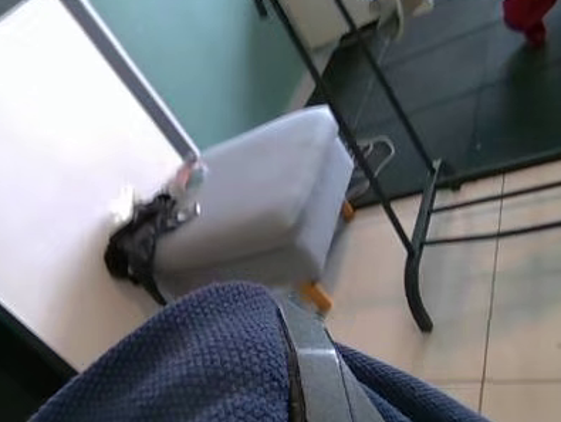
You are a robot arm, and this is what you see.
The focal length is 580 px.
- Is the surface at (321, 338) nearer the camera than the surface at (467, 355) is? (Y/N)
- Y
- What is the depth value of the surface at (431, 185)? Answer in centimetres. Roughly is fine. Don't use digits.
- One hundred thirty-nine centimetres
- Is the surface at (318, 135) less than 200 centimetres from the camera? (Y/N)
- Y
